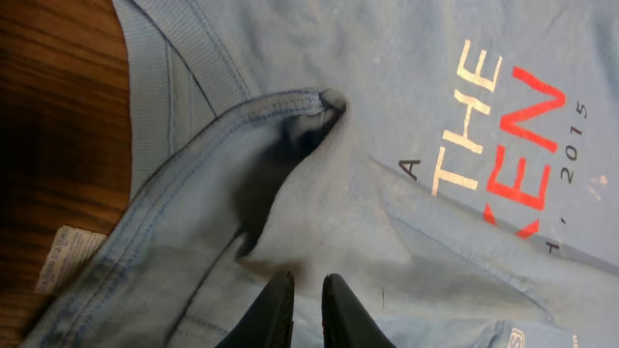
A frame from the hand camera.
the light blue garment at (379, 221) L/R of the fingertips - right
the light blue garment at (379, 221) forward separation from the gripper tips along the tool axis - 6.8 cm
